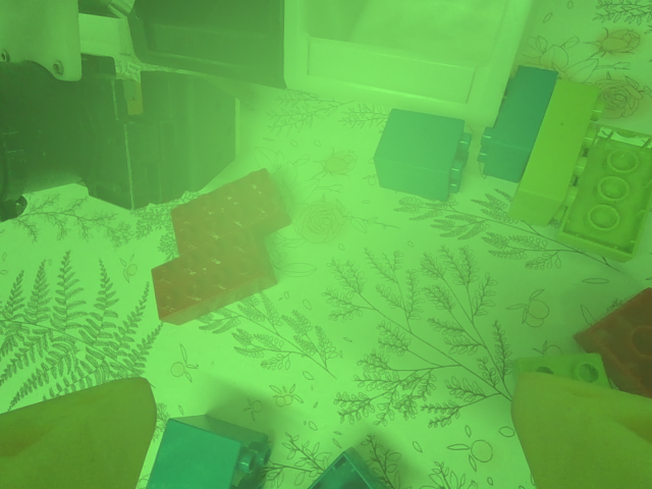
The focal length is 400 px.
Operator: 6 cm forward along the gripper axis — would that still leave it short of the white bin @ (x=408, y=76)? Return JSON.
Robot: {"result": true}
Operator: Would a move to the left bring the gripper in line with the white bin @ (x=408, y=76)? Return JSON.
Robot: {"result": false}
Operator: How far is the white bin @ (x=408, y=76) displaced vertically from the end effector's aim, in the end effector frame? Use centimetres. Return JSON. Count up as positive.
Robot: {"up_cm": 6.3}
